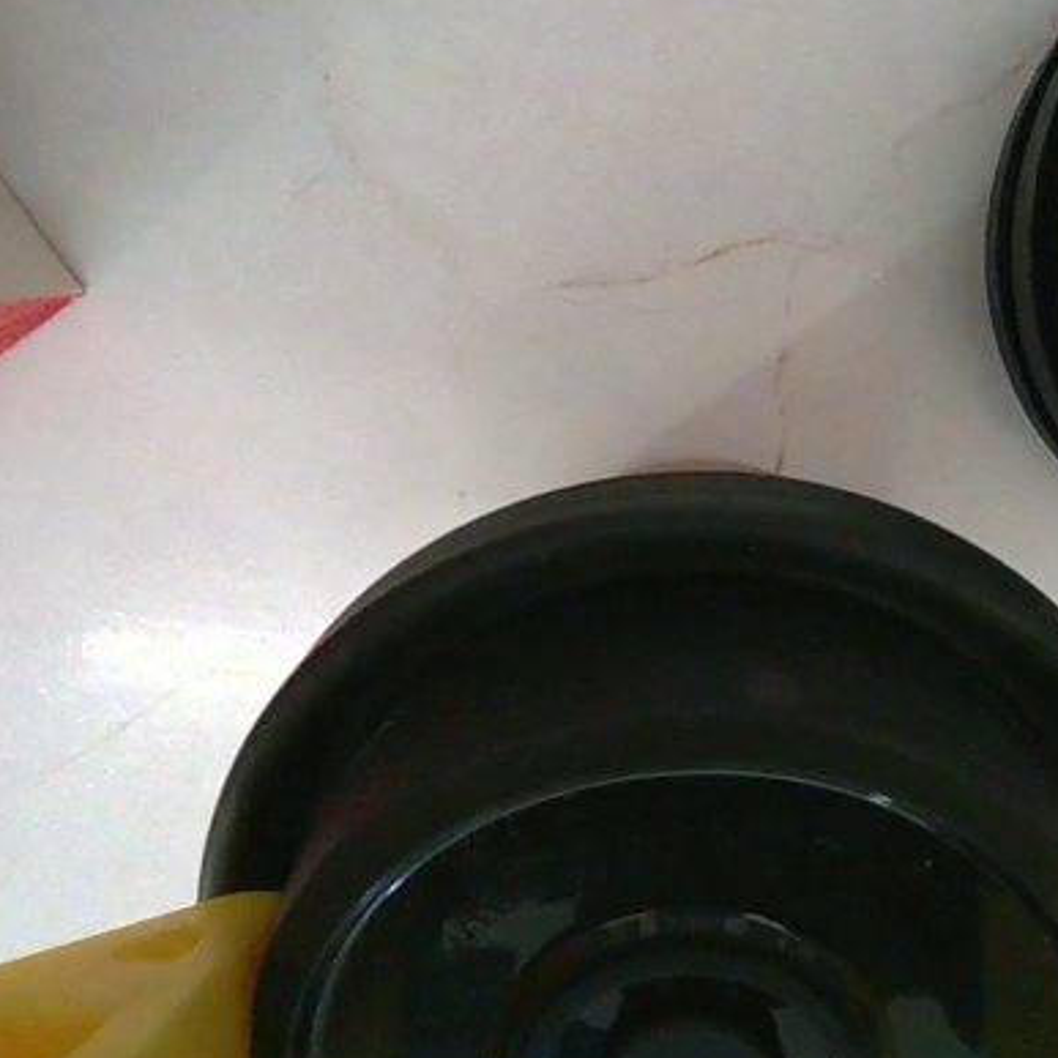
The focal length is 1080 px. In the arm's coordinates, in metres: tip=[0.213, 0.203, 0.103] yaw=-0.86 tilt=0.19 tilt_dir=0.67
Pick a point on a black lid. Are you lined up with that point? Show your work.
Black lid: pixel (709, 857)
Spot straight below the gripper: (704, 952)
Offset right in the image ~ 0.000 m
Offset up in the image ~ 0.021 m
Image right, in the arm's axes = (cos(yaw), sin(yaw)) = (cos(-0.86), sin(-0.86)) = (0.652, -0.758)
Image up, in the arm's axes = (-sin(yaw), cos(yaw)) = (0.758, 0.652)
Move = offset right * image right + offset up * image up = 0.000 * (0.652, -0.758) + 0.021 * (0.758, 0.652) = (0.016, 0.014) m
Target = tip + move = (0.213, 0.203) + (0.016, 0.014) = (0.229, 0.217) m
Distance to move = sqrt(0.016**2 + 0.014**2) = 0.021 m
Lined up (within 0.02 m)? 0.021 >= 0.02, so no
